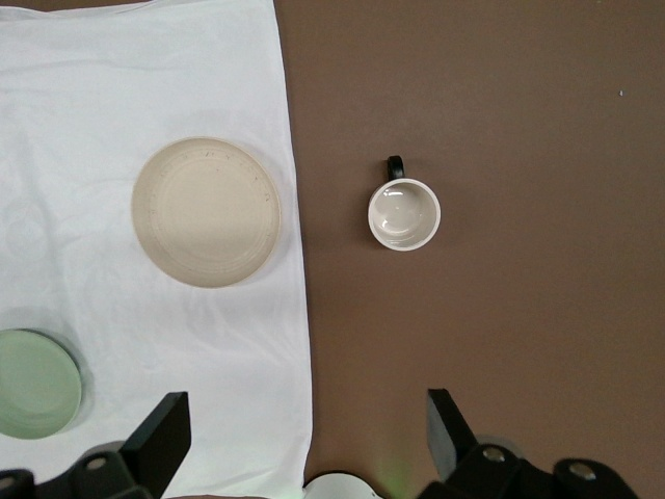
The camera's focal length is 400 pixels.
Depth of the gray plate at x=206, y=211 from the viewer in metres? No need to be exact.
Roughly 0.61m from the viewpoint.
From this vantage point, how far off is point x=642, y=142 in metres? No need to be exact.
About 0.57m from the camera.
i need the depth for point x=197, y=199
Give it in metres. No need to be exact.
About 0.60m from the camera.
how far is it the white mug at x=404, y=214 to point x=73, y=204
Give it in metres. No need to be exact.
About 0.51m, straight-line.
